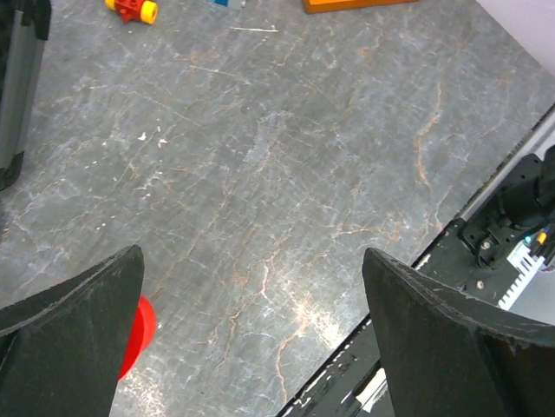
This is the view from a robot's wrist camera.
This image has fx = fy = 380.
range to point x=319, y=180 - 501 mm
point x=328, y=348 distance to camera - 447 mm
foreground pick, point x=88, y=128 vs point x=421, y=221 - point x=88, y=128
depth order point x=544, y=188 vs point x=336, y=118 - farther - point x=336, y=118
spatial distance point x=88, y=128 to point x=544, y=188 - 550 mm
